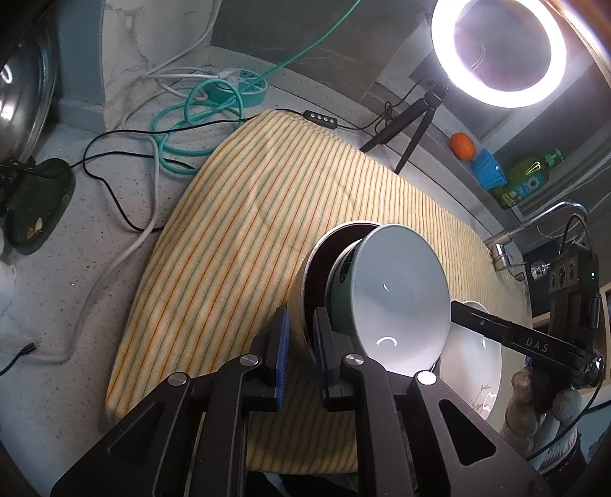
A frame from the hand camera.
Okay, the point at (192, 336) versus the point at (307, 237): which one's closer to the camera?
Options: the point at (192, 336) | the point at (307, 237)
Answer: the point at (192, 336)
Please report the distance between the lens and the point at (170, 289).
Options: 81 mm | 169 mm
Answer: 169 mm
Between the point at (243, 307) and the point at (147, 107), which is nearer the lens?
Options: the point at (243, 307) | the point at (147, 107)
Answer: the point at (243, 307)
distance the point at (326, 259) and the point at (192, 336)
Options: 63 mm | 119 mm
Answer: 119 mm
